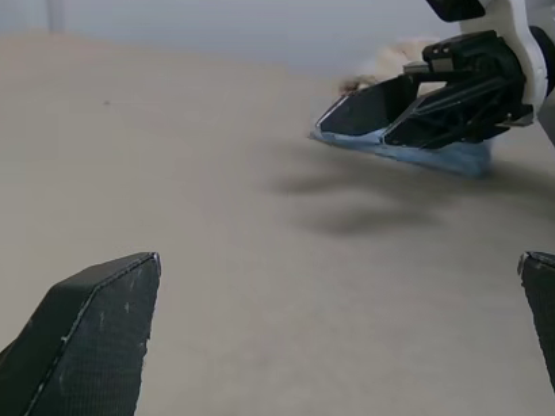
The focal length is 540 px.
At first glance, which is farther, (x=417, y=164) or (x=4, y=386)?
(x=417, y=164)

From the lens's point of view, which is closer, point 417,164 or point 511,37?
point 511,37

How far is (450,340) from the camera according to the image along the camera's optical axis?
238 millimetres

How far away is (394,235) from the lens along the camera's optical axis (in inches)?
12.71

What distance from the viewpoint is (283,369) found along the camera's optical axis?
0.211 metres

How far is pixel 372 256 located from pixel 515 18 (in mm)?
165

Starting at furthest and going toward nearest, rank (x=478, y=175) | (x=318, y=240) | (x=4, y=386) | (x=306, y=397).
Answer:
(x=478, y=175), (x=318, y=240), (x=306, y=397), (x=4, y=386)

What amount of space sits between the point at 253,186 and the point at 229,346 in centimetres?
16.3

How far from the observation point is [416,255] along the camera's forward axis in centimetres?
30.4

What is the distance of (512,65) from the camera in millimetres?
326

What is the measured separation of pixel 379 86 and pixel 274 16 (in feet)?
1.829

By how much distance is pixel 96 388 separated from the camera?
0.236 ft

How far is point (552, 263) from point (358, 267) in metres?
0.195

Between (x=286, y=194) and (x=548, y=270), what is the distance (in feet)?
0.893

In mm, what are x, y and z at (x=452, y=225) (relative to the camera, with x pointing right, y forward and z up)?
(114, 345, -12)

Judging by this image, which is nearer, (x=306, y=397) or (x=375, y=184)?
(x=306, y=397)

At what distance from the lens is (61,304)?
7.2 cm

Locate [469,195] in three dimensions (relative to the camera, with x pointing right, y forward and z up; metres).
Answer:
(0.144, 0.398, 0.009)

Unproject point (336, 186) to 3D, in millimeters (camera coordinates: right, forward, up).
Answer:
(42, 381, 15)

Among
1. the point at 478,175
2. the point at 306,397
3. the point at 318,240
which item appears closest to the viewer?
the point at 306,397

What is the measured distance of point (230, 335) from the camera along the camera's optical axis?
0.745 ft

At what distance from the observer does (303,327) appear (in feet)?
0.775
